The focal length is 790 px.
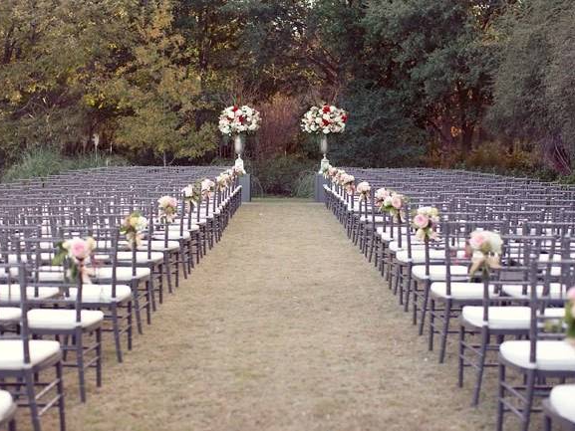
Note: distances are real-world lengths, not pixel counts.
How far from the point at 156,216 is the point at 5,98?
2181 centimetres

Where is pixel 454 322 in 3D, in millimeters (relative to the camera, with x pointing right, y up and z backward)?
(1675, -1067, -7922)

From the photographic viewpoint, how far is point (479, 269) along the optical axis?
528 cm

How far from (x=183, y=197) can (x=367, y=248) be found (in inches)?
128

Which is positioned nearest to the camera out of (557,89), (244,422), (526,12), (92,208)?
(244,422)

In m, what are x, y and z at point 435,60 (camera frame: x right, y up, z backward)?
(5.13, 5.37, -27.33)

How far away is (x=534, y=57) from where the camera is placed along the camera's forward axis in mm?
18524

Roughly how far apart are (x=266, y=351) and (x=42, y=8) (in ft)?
82.1

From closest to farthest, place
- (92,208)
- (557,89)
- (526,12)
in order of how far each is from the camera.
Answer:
(92,208) → (557,89) → (526,12)

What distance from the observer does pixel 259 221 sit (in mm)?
18213

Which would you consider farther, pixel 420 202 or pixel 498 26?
pixel 498 26

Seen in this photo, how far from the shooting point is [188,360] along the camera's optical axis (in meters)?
6.26

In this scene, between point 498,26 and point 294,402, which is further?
point 498,26

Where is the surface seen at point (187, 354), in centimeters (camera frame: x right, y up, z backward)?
(-81, -114, -643)

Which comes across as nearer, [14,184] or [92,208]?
[92,208]

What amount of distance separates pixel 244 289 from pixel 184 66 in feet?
82.6

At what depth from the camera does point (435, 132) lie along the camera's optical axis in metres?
35.3

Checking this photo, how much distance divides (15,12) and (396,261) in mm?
22668

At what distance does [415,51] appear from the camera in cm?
2834

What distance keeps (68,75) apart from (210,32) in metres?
7.00

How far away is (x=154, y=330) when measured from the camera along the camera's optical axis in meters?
7.31

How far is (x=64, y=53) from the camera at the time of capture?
28.3 meters

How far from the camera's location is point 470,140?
33.6 metres
